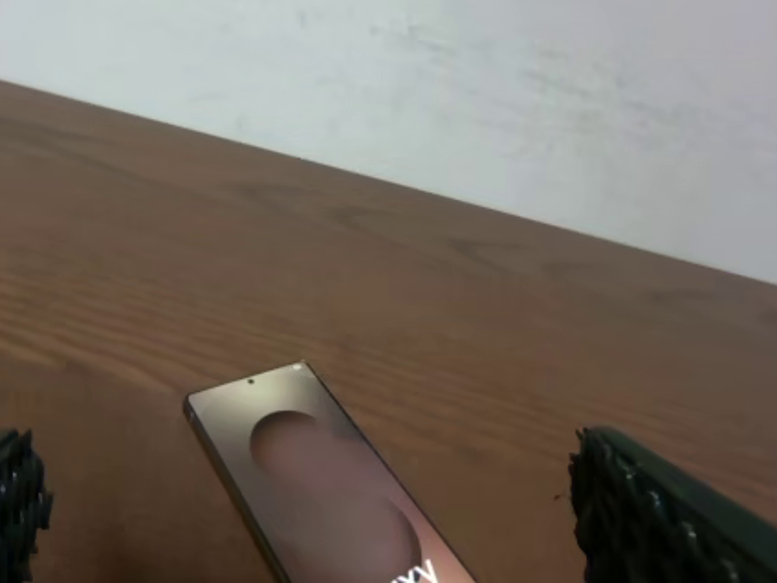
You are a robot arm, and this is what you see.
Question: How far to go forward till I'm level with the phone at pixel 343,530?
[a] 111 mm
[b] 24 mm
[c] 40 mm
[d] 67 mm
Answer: a

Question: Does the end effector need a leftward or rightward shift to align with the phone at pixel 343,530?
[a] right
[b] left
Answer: a

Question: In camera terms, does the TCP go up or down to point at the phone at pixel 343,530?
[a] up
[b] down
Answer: b

